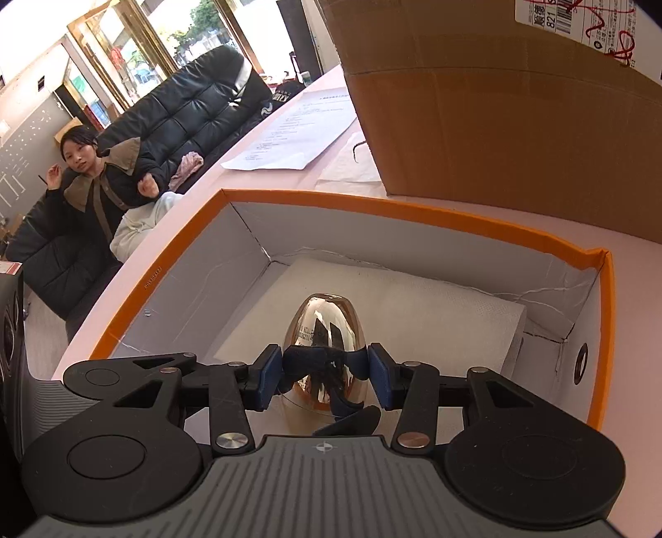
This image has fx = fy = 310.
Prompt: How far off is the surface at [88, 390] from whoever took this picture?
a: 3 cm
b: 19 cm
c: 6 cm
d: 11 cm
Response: d

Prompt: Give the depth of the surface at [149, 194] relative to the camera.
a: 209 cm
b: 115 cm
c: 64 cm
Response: b

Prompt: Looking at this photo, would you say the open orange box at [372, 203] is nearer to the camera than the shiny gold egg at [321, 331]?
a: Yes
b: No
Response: b

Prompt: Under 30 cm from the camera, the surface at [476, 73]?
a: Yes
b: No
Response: a

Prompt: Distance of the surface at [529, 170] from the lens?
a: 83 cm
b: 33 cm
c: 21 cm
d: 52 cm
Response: c

